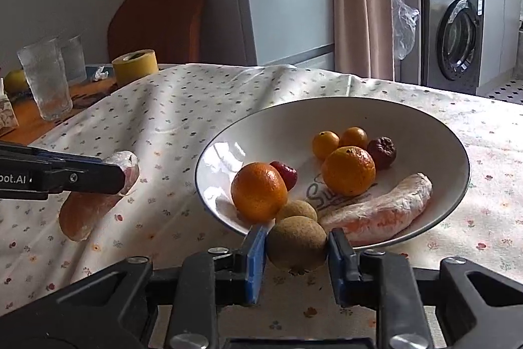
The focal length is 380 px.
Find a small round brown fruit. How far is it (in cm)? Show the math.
Position in the image: (382, 150)
Endpoints: (376, 138), (390, 166)
Size in the image = sqrt((390 - 376)**2 + (166 - 138)**2) = 31 px
True size ~ 2.5 cm
Depth = focal length * true size / size in the image = 380 * 2.5 / 31 = 30.6 cm
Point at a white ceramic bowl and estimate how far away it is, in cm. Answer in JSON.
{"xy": [278, 132], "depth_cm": 34.9}
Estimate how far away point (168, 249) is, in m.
0.253
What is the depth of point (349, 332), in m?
0.188
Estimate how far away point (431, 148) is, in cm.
29.5
